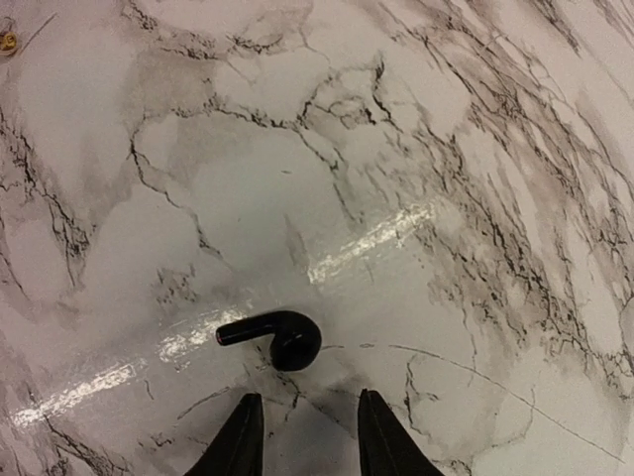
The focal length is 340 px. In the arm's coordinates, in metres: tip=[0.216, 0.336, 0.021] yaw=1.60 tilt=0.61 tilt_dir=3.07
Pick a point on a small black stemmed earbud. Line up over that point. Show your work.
Small black stemmed earbud: pixel (295, 344)
Going straight down, the gripper lands at: (310, 399)
Error right in the image ~ -0.004 m
Error up in the image ~ 0.020 m
Image right, in the arm's axes = (cos(yaw), sin(yaw)) = (cos(1.60), sin(1.60)) = (-0.029, 1.000)
Image up, in the arm's axes = (-sin(yaw), cos(yaw)) = (-1.000, -0.029)
Move = error right * image right + error up * image up = -0.004 * (-0.029, 1.000) + 0.020 * (-1.000, -0.029) = (-0.020, -0.005) m
Target = tip + move = (0.216, 0.336) + (-0.020, -0.005) = (0.196, 0.331) m
Distance to move = sqrt((-0.020)**2 + (-0.005)**2) = 0.021 m
Lined up before the move (within 0.02 m)? 0.021 >= 0.02, so no
